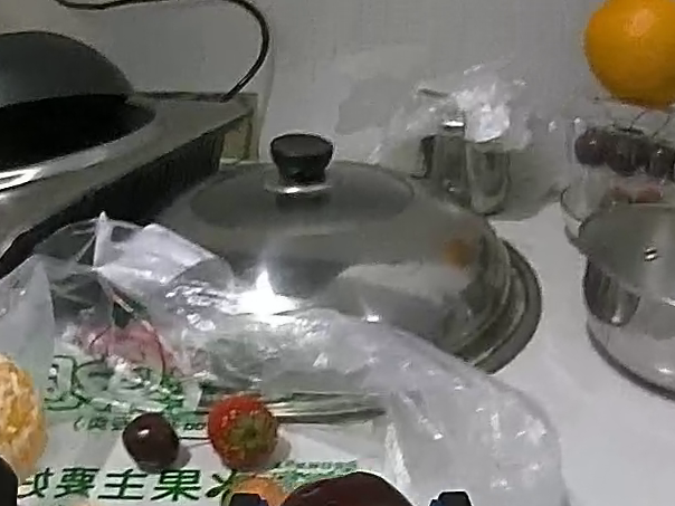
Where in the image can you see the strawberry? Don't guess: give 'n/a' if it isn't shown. 243,428
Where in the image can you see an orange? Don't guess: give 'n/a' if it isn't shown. 645,45
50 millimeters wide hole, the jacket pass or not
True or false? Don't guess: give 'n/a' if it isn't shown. n/a
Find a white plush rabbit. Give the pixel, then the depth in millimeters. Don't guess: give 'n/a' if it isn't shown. n/a
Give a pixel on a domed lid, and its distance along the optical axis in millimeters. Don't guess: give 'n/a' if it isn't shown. 346,255, 399 millimeters
